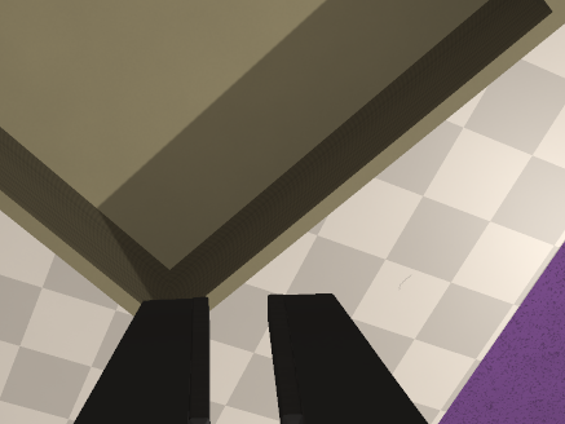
Prompt: Tell me how far into the scene the point at 520,29 sits, measured from the camera. Use centimetres.
Response: That's 22.7 cm.

Prompt: Estimate the camera's range to the tray @ 172,51. Use centimetres.
Response: About 24.7 cm from the camera.

Prompt: Is the point at 358,73 in excess of 60 cm from the lens? Reply YES or NO.
Response: NO

